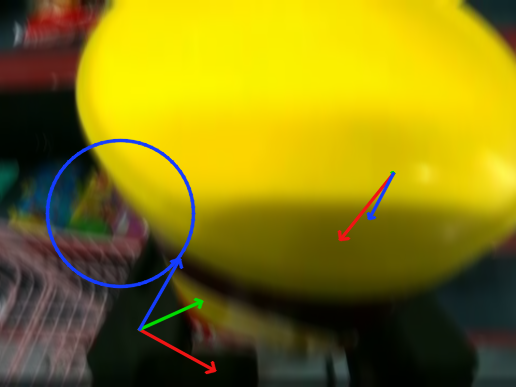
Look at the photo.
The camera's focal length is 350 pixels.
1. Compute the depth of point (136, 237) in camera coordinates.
Roughly 70.0 centimeters from the viewpoint.
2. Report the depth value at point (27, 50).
Approximately 44.2 centimeters.
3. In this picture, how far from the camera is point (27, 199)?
About 74.3 centimeters from the camera.
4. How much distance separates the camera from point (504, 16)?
Around 44.7 centimeters.
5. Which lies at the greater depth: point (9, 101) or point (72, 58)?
The more distant is point (9, 101).
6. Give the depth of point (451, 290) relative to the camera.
About 109.3 centimeters.
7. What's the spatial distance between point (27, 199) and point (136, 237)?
Roughly 28.2 centimeters.
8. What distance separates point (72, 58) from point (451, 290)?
Just about 115.0 centimeters.
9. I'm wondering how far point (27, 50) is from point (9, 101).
roughly 44.2 centimeters
